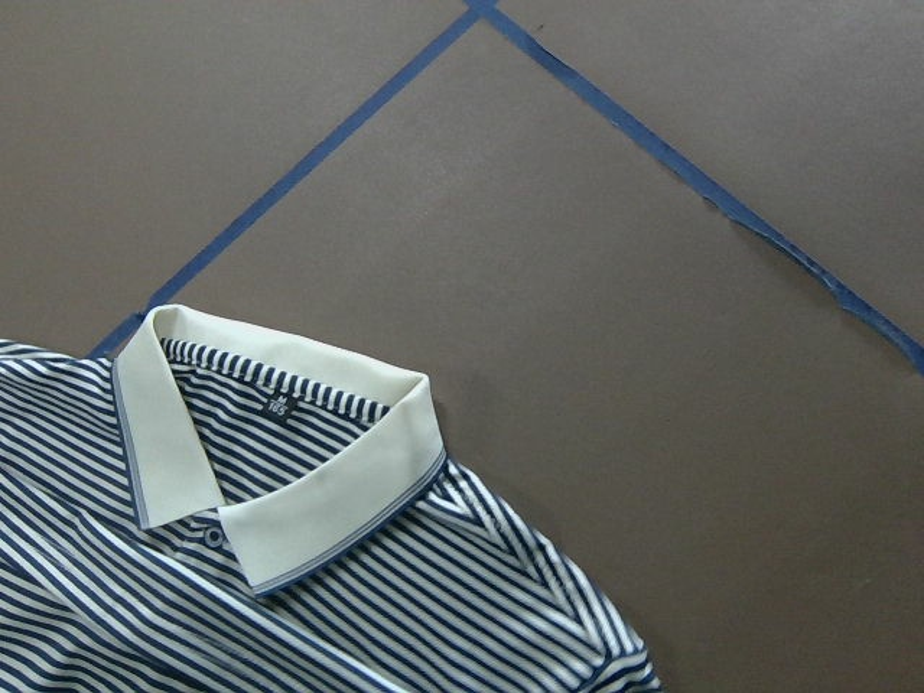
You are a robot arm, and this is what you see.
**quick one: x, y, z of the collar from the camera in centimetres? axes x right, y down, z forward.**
(-8.1, 8.6, 30.2)

